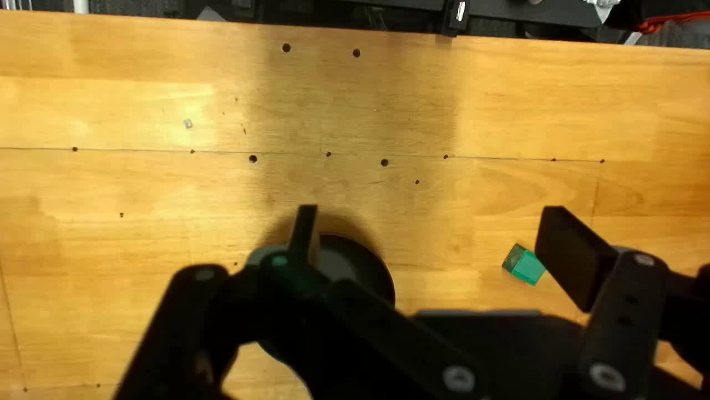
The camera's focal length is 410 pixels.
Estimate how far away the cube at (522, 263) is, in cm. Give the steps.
Real span ≈ 5.0 cm
Opposite edges: (508, 254), (541, 276)
Span in the image = √((541 − 508)² + (276 − 254)²) = 40 px
Distance from the camera = focal length × real span / span in the image = 410 × 5.0 / 40 = 51.2 cm
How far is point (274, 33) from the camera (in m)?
0.47
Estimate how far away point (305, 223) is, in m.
0.14
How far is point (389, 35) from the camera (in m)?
0.48
